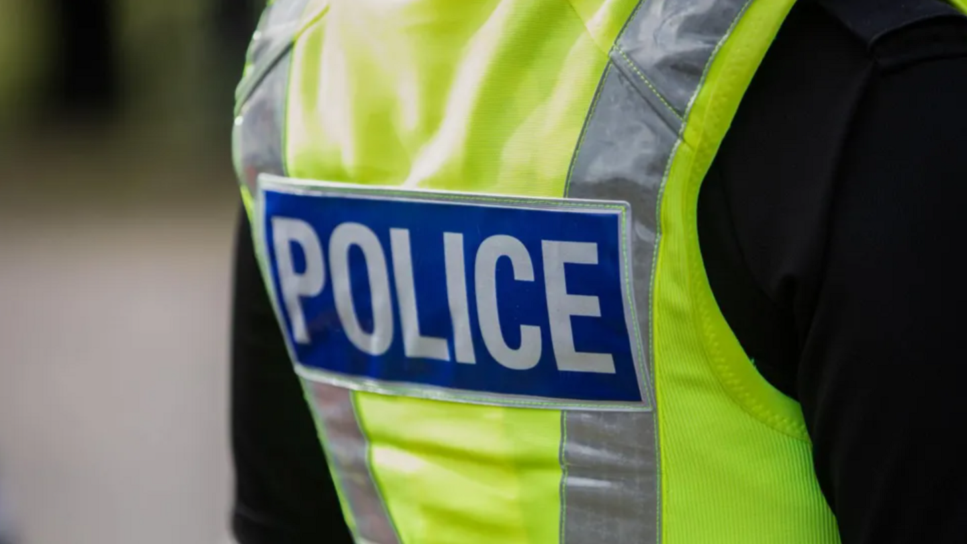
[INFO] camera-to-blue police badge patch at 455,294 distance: 126.8 centimeters.
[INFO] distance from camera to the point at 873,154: 108.9 centimeters.
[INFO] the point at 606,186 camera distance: 119.3 centimeters.
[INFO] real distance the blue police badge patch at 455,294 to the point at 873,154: 32.3 centimeters.
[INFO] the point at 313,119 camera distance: 133.5 centimeters.
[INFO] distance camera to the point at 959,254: 108.0 centimeters.
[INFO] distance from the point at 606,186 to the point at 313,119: 25.7 centimeters.
